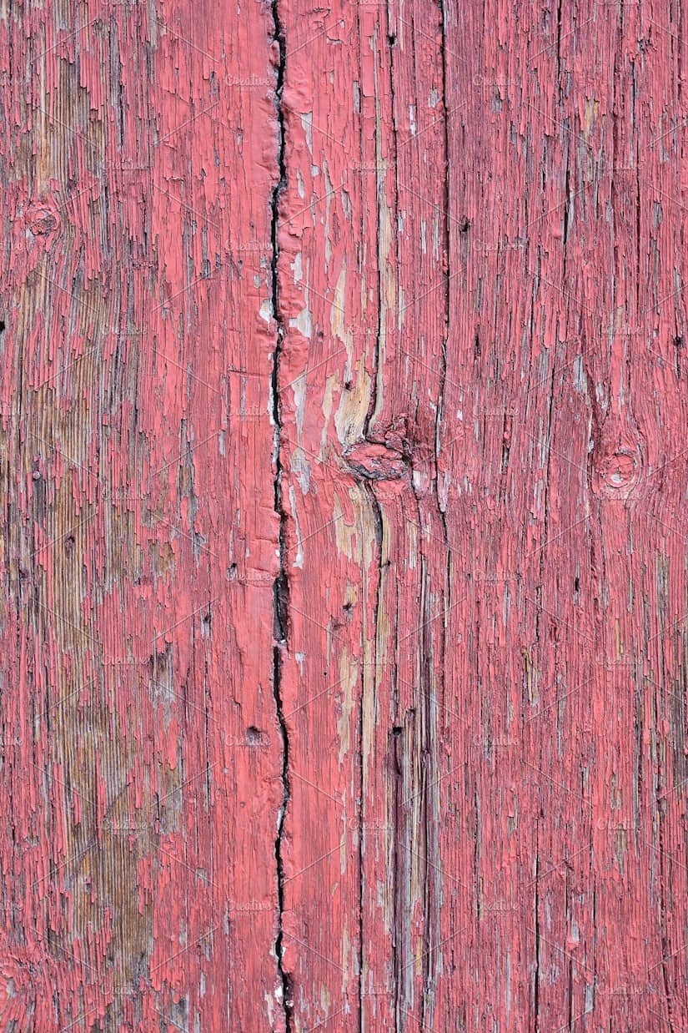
| point-to-point distance the surface at x=479, y=101–the wood knot near x=376, y=461 (cm) | 15.1 |
| line length the surface at x=331, y=778 to the surface at x=309, y=443 (cm) | 13.5 |
| camera range to the wood knot near x=376, y=461 (cm) | 46.3 |
| depth at the surface at x=331, y=778 (cm) | 46.4 |
| the surface at x=309, y=443 distance to camera (cm) | 46.4 |
